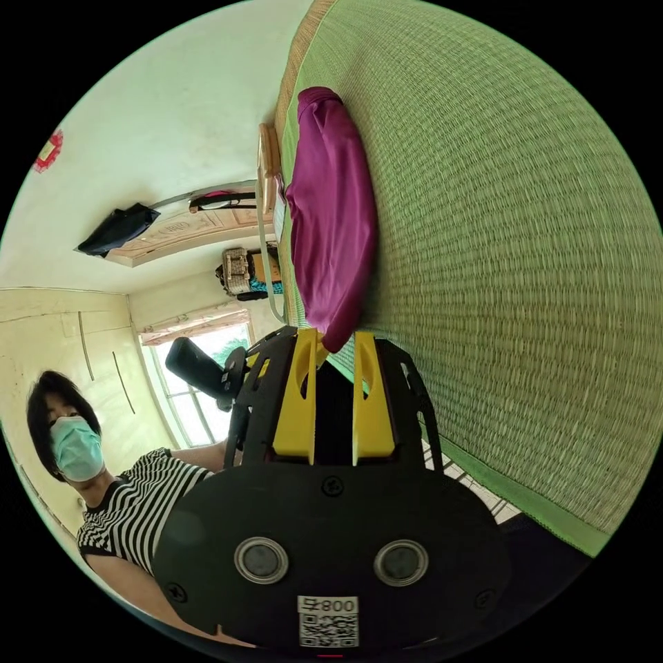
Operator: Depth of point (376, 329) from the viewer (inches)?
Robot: 7.1 inches.
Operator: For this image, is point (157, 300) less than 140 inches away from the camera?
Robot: Yes.
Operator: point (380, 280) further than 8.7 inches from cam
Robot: No.
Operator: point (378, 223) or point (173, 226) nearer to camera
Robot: Point (378, 223).
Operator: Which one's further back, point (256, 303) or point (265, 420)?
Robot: Point (256, 303).
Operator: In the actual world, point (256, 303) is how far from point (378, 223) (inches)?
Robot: 106.1 inches.
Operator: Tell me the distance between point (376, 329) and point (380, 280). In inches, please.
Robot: 1.8 inches.
